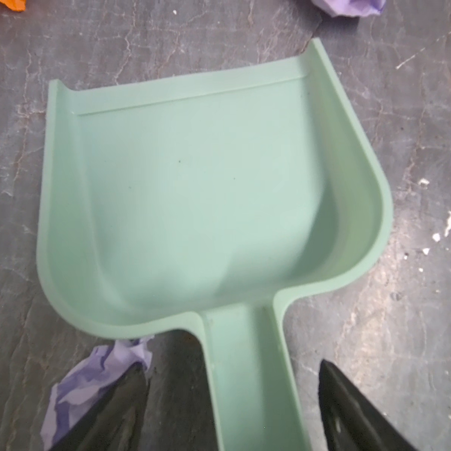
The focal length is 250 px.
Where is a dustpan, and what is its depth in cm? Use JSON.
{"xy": [217, 201], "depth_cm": 12.9}
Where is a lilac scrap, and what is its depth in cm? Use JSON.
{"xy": [99, 370], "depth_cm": 11.1}
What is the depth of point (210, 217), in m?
0.13
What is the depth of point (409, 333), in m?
0.12
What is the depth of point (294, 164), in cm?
13.4
